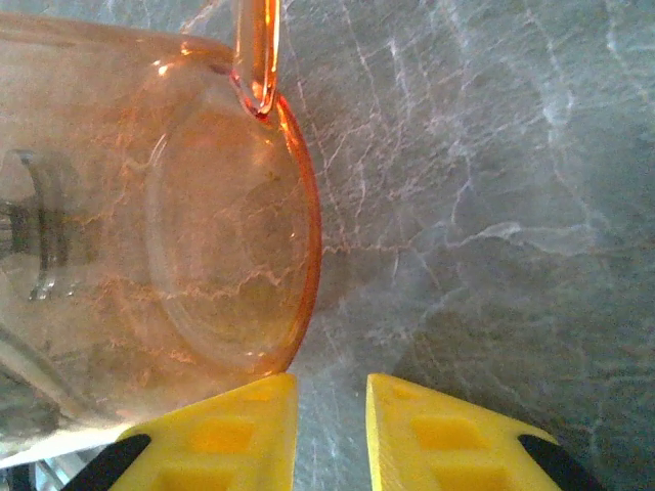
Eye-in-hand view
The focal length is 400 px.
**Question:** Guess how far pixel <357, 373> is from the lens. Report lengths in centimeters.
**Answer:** 9.7

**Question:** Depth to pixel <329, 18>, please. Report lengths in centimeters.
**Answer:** 9.5

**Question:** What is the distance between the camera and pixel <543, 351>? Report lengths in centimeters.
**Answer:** 7.1

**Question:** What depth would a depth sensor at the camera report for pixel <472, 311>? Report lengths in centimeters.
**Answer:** 7.8

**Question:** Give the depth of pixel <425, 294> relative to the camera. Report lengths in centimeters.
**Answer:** 8.4

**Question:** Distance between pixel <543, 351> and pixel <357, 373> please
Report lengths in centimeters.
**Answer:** 4.3

